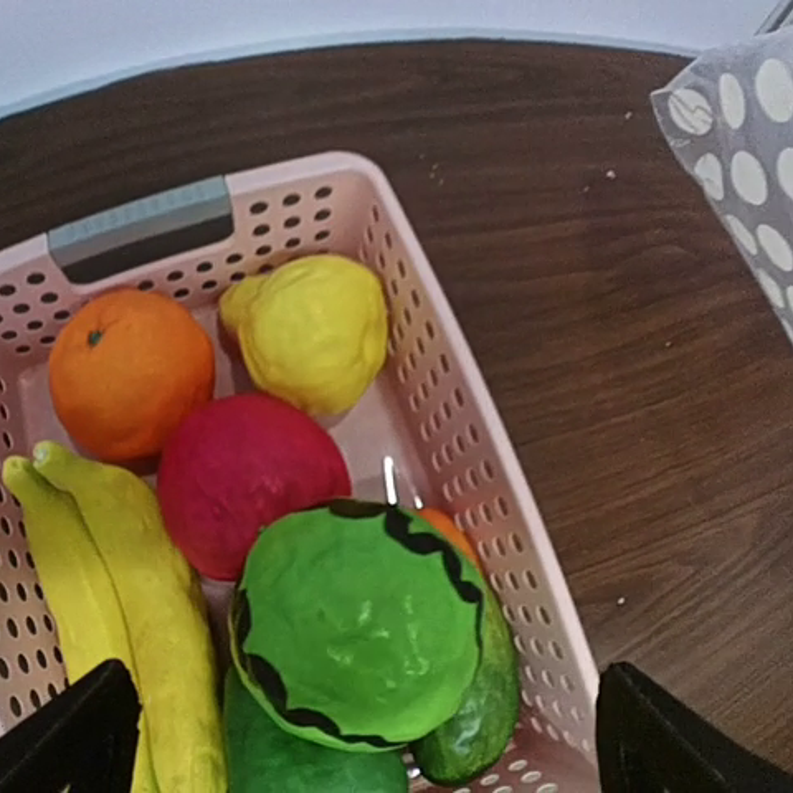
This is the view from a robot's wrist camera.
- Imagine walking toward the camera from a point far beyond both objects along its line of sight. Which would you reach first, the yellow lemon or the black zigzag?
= the yellow lemon
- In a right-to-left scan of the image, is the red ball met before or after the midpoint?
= after
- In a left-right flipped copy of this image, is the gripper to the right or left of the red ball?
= left
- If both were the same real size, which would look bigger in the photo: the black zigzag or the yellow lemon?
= the black zigzag
